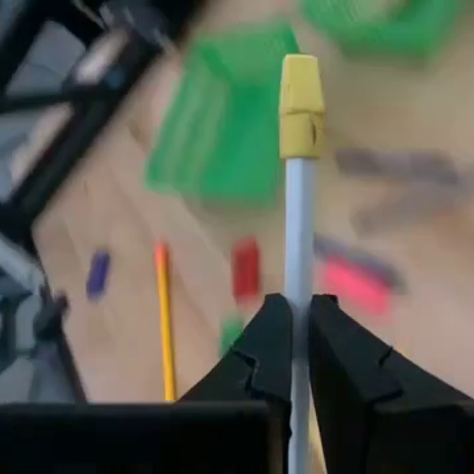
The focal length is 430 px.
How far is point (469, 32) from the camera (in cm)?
30.5
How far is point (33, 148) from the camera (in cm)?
65.4
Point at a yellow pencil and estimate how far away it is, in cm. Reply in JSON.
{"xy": [161, 252], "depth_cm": 40.6}
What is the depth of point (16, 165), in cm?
67.9
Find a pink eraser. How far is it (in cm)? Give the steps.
Pixel: (350, 283)
Endpoints: (325, 270), (389, 301)
Size in pixels = sqrt((389 - 325)^2 + (301 - 270)^2) = 71 px
True size ≈ 5.0 cm
Depth = focal length * true size / size in pixels = 430 * 5.0 / 71 = 30.3 cm
